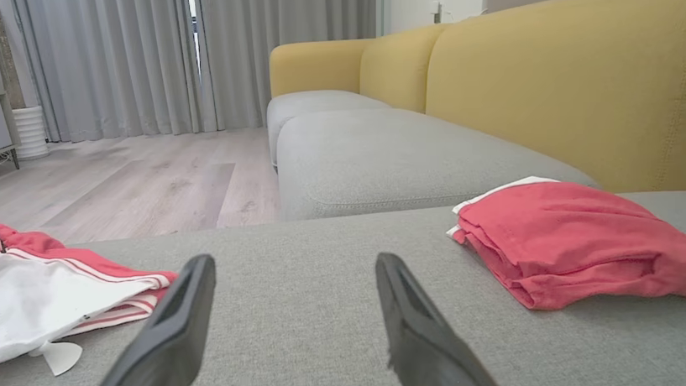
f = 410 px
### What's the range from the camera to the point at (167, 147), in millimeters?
3021 millimeters

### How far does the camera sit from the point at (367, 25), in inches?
146 inches

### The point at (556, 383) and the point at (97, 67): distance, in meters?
4.00 meters

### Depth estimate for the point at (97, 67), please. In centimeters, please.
336 centimeters

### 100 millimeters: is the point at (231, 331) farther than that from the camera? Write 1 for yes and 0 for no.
1

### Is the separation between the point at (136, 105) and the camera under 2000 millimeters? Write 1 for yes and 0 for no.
0

